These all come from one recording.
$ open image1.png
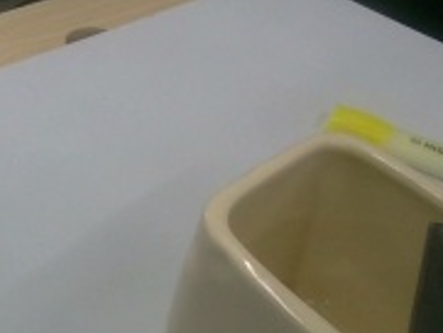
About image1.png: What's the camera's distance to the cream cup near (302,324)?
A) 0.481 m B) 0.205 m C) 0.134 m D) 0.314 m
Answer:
C) 0.134 m
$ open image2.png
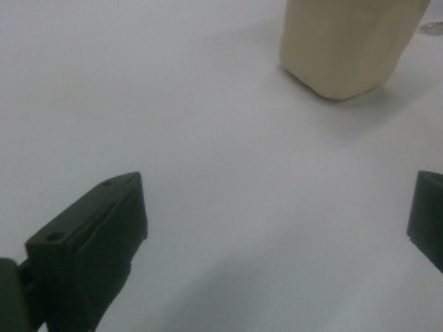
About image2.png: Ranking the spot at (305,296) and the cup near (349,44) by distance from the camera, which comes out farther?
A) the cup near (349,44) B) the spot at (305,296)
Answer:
A) the cup near (349,44)
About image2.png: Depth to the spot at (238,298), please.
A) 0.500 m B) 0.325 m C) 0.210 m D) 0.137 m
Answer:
D) 0.137 m
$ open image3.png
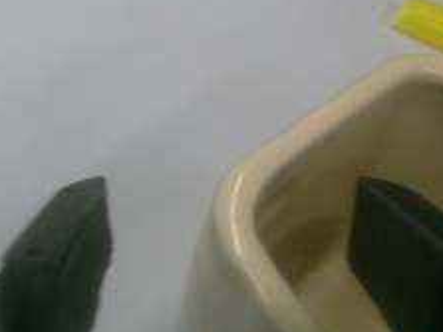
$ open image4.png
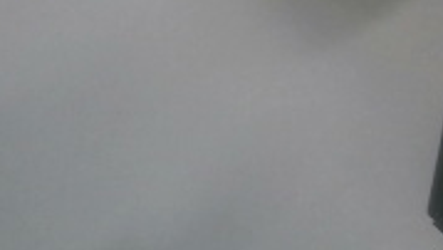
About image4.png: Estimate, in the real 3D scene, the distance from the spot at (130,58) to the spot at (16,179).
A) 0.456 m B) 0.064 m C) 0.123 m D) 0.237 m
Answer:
B) 0.064 m
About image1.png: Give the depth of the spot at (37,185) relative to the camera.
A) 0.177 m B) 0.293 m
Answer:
B) 0.293 m
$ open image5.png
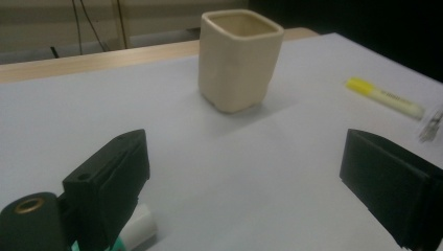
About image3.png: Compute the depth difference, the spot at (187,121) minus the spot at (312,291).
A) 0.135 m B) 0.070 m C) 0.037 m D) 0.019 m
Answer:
C) 0.037 m
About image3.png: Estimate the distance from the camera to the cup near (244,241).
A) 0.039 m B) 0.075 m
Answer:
B) 0.075 m
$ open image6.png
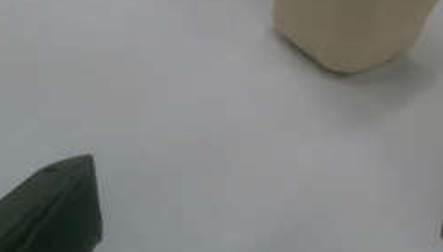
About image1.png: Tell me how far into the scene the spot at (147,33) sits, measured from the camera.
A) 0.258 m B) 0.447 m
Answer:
B) 0.447 m
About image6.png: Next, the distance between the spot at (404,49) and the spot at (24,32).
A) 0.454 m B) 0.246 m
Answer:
B) 0.246 m
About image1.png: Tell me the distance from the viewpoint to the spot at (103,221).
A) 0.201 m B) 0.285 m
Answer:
B) 0.285 m
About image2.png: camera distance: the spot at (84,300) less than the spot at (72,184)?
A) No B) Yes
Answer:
B) Yes
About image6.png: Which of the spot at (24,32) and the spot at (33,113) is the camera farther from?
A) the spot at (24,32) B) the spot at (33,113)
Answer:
A) the spot at (24,32)
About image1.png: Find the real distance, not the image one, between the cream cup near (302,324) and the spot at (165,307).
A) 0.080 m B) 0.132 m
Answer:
B) 0.132 m
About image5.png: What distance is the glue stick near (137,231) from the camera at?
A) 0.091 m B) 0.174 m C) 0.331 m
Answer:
B) 0.174 m
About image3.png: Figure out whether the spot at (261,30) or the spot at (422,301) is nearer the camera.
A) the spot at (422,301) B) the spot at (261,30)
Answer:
A) the spot at (422,301)
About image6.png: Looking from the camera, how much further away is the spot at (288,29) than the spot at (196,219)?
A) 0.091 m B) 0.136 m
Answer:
A) 0.091 m
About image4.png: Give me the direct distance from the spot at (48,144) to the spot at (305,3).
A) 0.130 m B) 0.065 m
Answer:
A) 0.130 m
